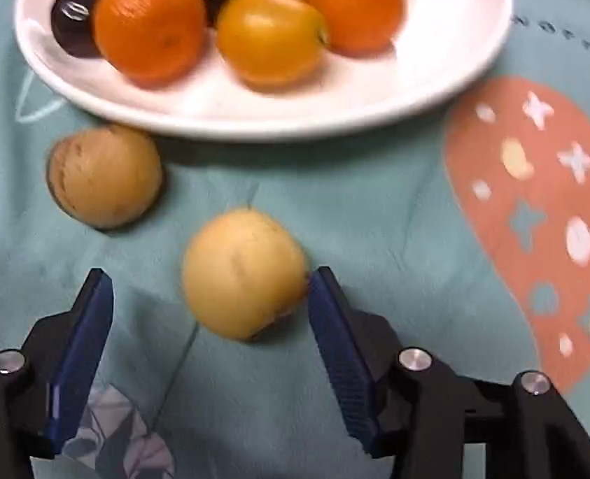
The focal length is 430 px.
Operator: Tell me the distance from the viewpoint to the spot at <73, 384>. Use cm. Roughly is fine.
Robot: 8 cm.
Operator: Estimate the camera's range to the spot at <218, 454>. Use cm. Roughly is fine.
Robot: 12 cm.
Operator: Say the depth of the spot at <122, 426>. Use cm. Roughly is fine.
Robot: 12 cm.
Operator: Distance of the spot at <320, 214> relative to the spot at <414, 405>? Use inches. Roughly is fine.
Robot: 3 in.
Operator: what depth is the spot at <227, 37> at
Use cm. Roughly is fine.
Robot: 14 cm.
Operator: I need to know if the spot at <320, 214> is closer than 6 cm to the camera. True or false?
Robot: False.
